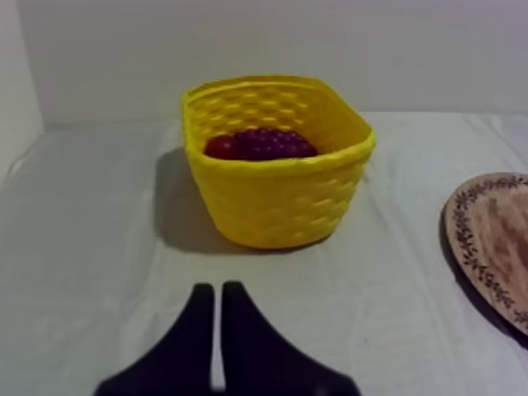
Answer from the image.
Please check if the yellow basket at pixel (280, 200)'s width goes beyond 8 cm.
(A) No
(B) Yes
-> (B)
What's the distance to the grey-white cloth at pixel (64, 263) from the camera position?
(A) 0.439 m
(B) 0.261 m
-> (A)
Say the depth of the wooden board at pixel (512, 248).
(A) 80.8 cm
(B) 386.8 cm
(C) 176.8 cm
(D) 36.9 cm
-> (D)
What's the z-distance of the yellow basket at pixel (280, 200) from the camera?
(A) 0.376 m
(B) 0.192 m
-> (A)
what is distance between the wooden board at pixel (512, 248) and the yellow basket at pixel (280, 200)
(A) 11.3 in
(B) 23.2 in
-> (A)
